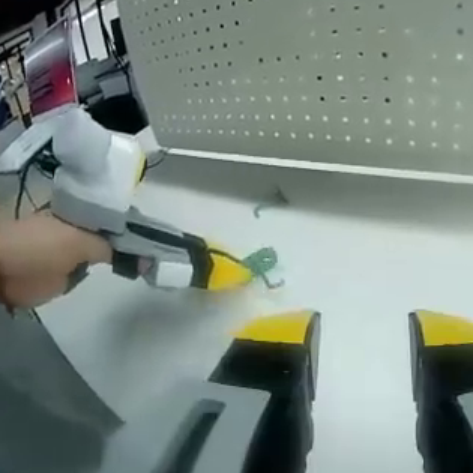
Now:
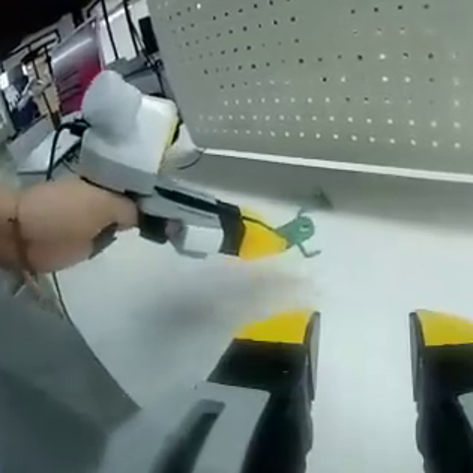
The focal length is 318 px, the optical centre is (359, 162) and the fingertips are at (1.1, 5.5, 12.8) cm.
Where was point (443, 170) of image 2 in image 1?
[401, 167]
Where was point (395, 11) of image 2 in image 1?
[353, 11]
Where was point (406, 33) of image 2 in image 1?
[363, 33]
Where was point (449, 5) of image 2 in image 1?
[407, 5]
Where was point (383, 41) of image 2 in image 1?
[340, 41]
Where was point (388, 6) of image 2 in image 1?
[346, 7]
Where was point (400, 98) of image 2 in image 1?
[356, 96]
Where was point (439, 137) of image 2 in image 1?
[394, 135]
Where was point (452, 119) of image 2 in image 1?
[408, 117]
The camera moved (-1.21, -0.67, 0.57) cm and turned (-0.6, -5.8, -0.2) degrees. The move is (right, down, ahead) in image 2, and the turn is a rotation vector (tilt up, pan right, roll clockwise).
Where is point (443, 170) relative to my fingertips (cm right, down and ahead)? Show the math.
Match in image 1: (401, 167)
Lens distortion: too large to triangulate
Depth ≈ 37.4 cm
Right of the camera ≈ 10.2 cm
Down from the camera ≈ 1.0 cm
From the fingertips = (right, down, depth) − fingertips = (10.2, 1.0, 37.4) − (1.1, 5.5, 12.8) = (9.1, -4.5, 24.6) cm
Between the fingers? no
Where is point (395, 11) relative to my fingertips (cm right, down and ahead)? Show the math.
Match in image 1: (353, 11)
Lens distortion: too large to triangulate
Depth ≈ 28.9 cm
Right of the camera ≈ 3.6 cm
Down from the camera ≈ -15.0 cm
From the fingertips = (right, down, depth) − fingertips = (3.6, -15.0, 28.9) − (1.1, 5.5, 12.8) = (2.5, -20.5, 16.1) cm
Between the fingers? no
